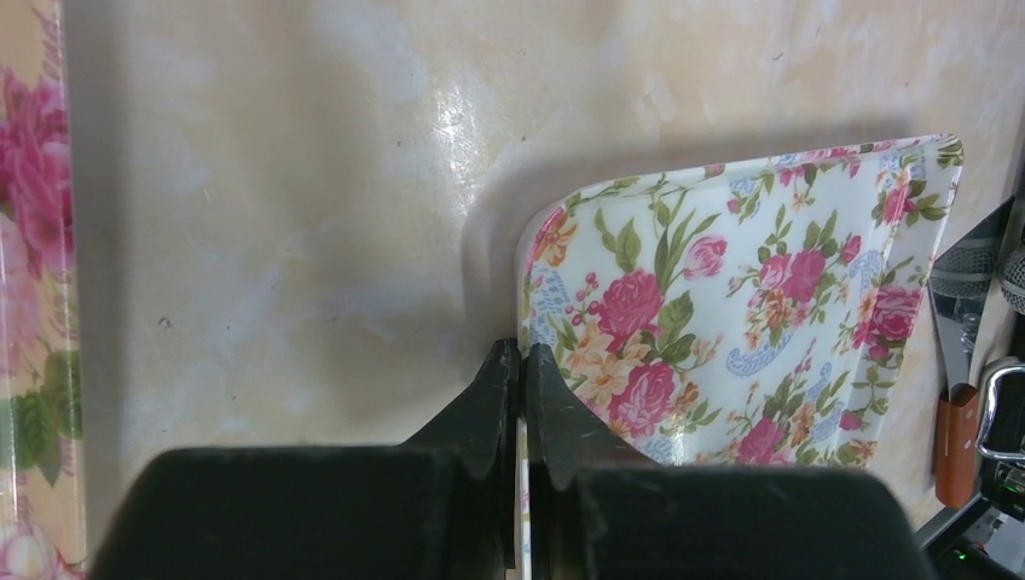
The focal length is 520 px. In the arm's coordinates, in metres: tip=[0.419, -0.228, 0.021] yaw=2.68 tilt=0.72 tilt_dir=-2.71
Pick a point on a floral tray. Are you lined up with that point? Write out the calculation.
Floral tray: pixel (724, 278)
Where the gripper would land if lowered straight down: (513, 351)
Error right in the image ~ 0.085 m
Error up in the image ~ 0.011 m
Image right, in the arm's axes = (cos(yaw), sin(yaw)) = (cos(2.68), sin(2.68)) = (-0.895, 0.445)
Image up, in the arm's axes = (-sin(yaw), cos(yaw)) = (-0.445, -0.895)
Move = error right * image right + error up * image up = 0.085 * (-0.895, 0.445) + 0.011 * (-0.445, -0.895) = (-0.081, 0.028) m
Goal = tip + move = (0.419, -0.228) + (-0.081, 0.028) = (0.338, -0.200) m
Distance to move = sqrt((-0.081)**2 + 0.028**2) = 0.086 m
Lined up (within 0.02 m)? 0.086 >= 0.02, so no
